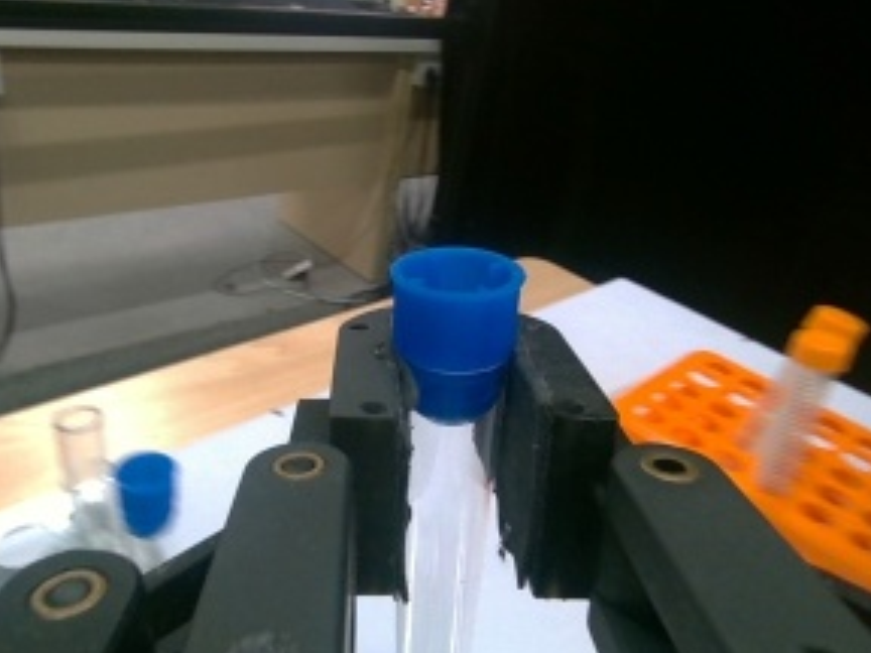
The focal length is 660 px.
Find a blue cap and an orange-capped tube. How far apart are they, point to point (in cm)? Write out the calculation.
Blue cap: at (455, 334), depth ≈ 8.7 cm
Orange-capped tube: at (799, 394), depth ≈ 29.2 cm
Difference in the image plane ≈ 18.1 cm
Depth difference = 29.2 - 8.7 = 20.5 cm
Distance = sqrt(difference in the image plane^2 + depth difference^2) = sqrt(18.1^2 + 20.5^2) = 27.3 cm
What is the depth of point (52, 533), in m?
0.218
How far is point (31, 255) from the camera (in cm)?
198.2
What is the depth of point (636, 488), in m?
0.068
